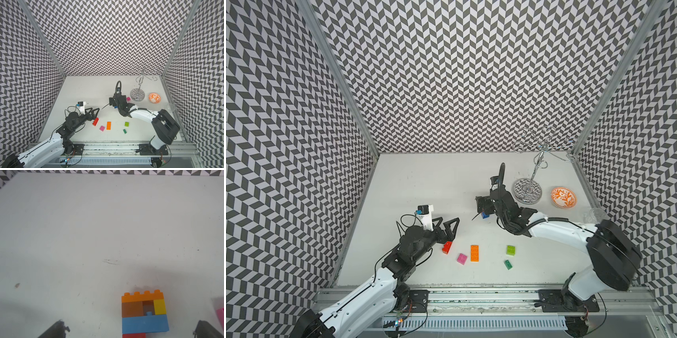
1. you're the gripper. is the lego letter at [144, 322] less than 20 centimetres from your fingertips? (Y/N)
Y
